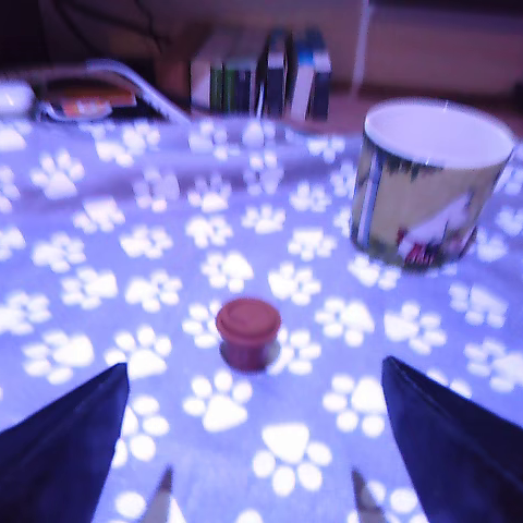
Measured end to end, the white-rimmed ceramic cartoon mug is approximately one hundred ten millimetres.
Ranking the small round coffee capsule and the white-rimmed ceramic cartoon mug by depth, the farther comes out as the white-rimmed ceramic cartoon mug.
